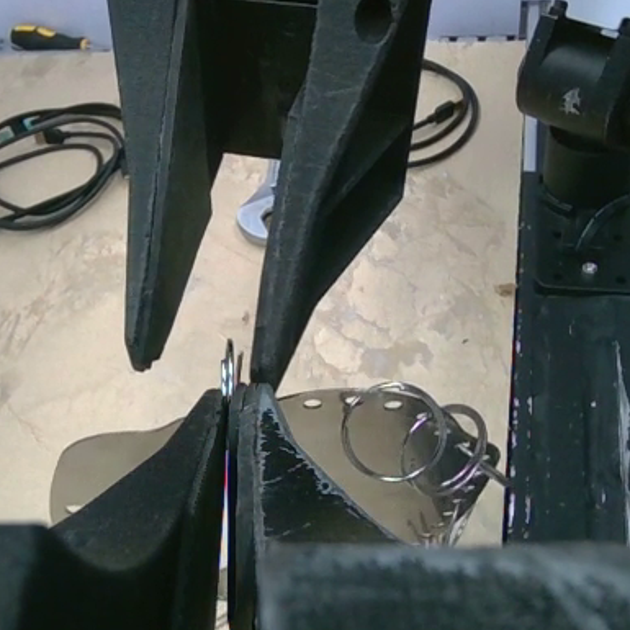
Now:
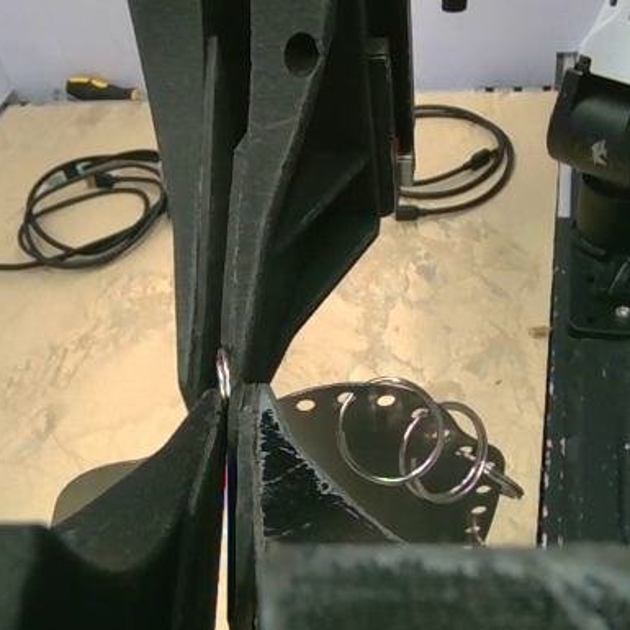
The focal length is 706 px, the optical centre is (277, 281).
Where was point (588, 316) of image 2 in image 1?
[554, 273]
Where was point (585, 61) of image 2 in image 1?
[560, 5]
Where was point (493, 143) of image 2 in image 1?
[457, 95]
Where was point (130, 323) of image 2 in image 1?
[85, 286]
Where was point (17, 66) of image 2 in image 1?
out of view
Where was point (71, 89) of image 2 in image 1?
[16, 38]
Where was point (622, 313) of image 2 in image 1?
[588, 269]
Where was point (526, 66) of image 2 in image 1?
[488, 15]
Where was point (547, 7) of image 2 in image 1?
out of view
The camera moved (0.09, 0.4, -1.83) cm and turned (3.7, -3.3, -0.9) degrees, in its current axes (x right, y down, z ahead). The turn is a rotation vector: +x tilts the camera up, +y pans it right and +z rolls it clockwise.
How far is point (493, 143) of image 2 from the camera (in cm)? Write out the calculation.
Match in image 1: (457, 95)
Lens distortion: small
With the camera's turn undone = (457, 95) rotated by (-3.7, 3.3, 0.9) degrees = (501, 144)
Disparity in x = 501 - 493 = 8 px, too small to triangulate
Depth: about 68.0 cm
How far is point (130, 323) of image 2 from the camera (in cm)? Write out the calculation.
Match in image 1: (85, 286)
Lens distortion: small
With the camera's turn undone = (85, 286) rotated by (-3.7, 3.3, 0.9) degrees = (127, 329)
Disparity in y = 329 - 323 = 6 px, too small to triangulate
Depth: about 59.9 cm
